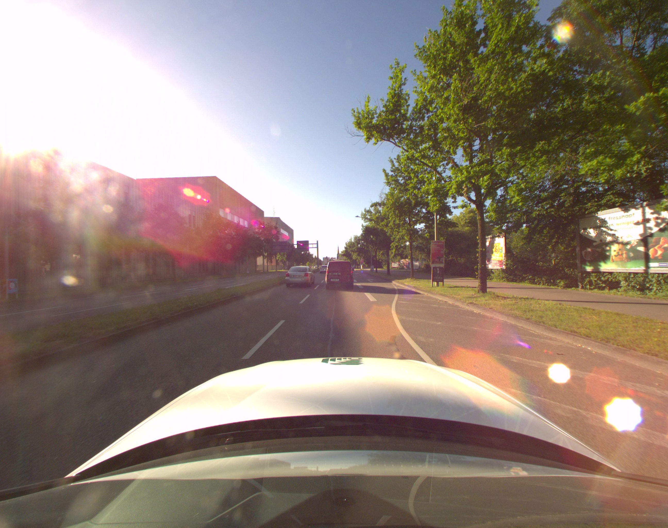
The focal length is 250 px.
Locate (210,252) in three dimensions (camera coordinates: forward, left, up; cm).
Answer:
(3840, 1965, 157)

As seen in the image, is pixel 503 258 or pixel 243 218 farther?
pixel 243 218

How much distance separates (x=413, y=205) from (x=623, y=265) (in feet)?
34.9

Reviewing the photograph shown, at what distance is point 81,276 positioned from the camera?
2610cm

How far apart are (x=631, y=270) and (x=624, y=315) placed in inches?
291

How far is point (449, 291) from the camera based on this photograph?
11613mm

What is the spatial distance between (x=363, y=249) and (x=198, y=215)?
1539 inches

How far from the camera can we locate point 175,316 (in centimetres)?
697

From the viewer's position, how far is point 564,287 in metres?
11.7

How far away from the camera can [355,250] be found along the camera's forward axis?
69.1 metres

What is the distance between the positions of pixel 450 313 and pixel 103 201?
2621 cm

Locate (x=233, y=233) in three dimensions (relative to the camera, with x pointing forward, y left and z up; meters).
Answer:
(48.47, 20.44, 5.47)

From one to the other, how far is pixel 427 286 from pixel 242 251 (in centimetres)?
4112

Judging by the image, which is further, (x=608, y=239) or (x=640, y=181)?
(x=608, y=239)

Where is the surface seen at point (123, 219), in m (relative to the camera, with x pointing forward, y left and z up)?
(20.11, 17.34, 3.38)

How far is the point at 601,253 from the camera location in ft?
39.3

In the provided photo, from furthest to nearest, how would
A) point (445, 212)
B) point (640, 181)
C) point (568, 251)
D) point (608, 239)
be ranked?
point (445, 212), point (568, 251), point (608, 239), point (640, 181)

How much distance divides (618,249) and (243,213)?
73.7 meters

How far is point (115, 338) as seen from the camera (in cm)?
510

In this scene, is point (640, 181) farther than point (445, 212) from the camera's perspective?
No

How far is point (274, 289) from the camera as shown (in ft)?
51.7

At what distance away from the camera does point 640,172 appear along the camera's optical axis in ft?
31.8

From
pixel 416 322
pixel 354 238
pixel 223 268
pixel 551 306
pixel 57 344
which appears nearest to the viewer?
pixel 57 344
